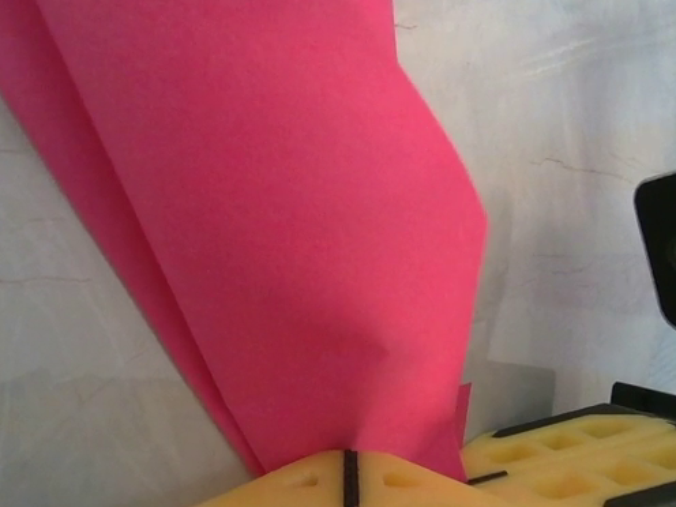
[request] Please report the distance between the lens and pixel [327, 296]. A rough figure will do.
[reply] The camera is 85 mm from pixel [327, 296].
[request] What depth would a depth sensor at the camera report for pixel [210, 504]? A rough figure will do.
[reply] Around 69 mm.
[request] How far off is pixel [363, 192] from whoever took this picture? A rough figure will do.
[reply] Roughly 88 mm.
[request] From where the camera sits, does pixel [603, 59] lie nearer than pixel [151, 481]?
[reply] No
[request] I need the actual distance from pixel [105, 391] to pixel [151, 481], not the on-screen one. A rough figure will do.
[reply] Just about 15 mm.
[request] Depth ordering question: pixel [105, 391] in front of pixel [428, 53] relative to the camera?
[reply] Yes
